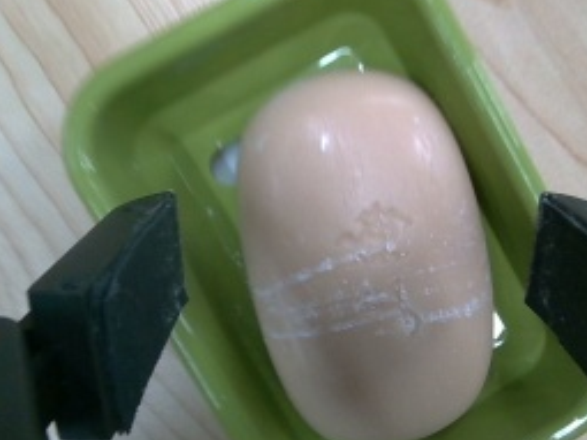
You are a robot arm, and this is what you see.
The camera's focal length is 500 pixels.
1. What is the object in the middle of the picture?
A bar of soap
2. Is the green dish seen at 141,116 more remote from the camera than point 3,279? True or false?
false
3. Next, the distance between point 355,118 and the green dish seen at 141,116. (in millimeters)
About 52 mm apart.
4. Using depth, how far is point 387,254 from point 229,180 (millimeters)?
Looks like 52 mm.
5. What's the distance between point 187,90 and point 21,31 (millimeters)?
Somewhere around 57 mm.
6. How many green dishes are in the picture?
There is one green dish.
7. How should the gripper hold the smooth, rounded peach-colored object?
Grip it firmly but gently by its sides, since its smooth surface could be slippery.
